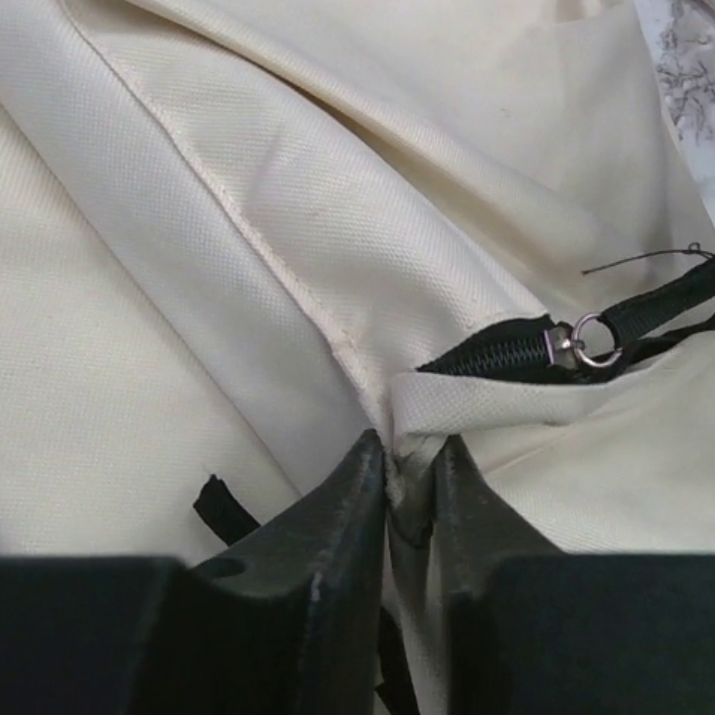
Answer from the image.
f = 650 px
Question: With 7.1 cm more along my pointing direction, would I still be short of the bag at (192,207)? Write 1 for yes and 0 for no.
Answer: 0

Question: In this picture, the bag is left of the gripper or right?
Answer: Aligning the TCP with the bag requires a shift to the left.

